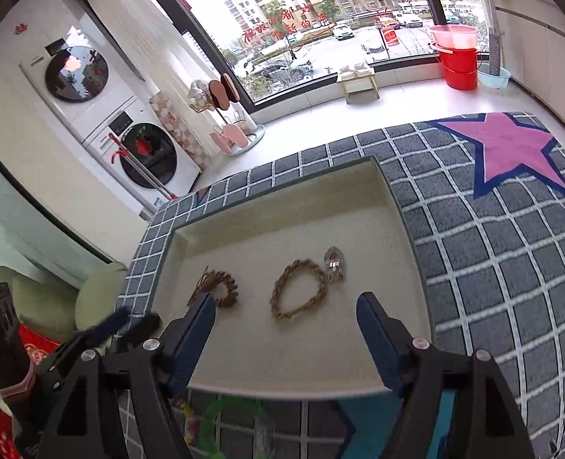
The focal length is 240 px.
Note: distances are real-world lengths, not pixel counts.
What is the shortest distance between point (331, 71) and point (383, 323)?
1.954 meters

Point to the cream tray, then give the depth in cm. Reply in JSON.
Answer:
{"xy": [403, 219], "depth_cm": 16.9}

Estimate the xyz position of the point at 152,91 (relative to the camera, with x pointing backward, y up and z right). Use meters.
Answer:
(-1.484, 1.124, -1.052)

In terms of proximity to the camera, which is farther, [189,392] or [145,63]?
[145,63]

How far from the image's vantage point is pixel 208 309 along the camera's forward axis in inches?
4.04

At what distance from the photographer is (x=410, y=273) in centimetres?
17.1

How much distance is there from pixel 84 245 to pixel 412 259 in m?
1.078

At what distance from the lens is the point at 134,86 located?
1.360 m

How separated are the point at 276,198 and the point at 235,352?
6.62 inches

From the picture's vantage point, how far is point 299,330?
7.31 inches

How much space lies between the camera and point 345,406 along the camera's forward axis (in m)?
0.134

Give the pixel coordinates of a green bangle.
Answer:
(229, 435)

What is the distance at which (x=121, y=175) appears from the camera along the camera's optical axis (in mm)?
1182

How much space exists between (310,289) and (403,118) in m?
1.349

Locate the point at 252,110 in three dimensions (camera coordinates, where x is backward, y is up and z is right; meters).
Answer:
(-1.838, 1.011, -0.254)

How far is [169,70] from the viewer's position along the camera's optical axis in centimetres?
137.3

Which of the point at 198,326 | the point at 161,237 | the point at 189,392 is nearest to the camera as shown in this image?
the point at 198,326

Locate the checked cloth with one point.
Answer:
[504,261]

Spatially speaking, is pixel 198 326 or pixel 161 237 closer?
pixel 198 326

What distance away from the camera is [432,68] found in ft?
3.895
